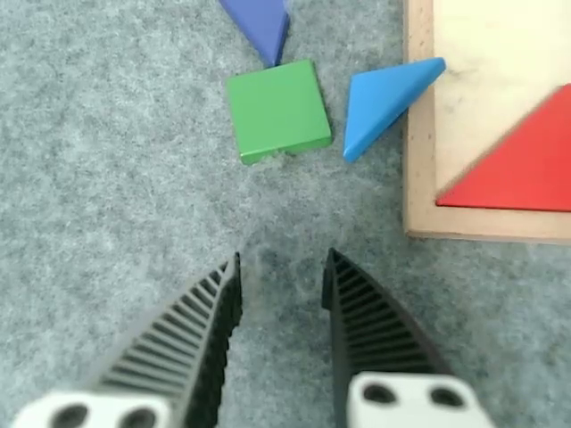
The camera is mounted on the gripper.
Prompt: When the blue triangle at (384,93) and the large red wooden triangle at (526,173) are slid together sideways, which edge of the large red wooden triangle at (526,173) makes contact, left or right?
Response: Left.

Prompt: If one person said the green square is left of the blue triangle at (384,93) and another said the blue triangle at (384,93) is left of the green square, which claim would be wrong, the second claim or the first claim?
Response: The second claim.

Prompt: A horizontal scan of the image sees the green square before the large red wooden triangle at (526,173). At which edge, left or right, does the scan finish?
Response: Right.

Prompt: If the image were displayed upside down on a monitor, which of the large red wooden triangle at (526,173) or the green square would a viewer see further down the screen?
Response: The green square.

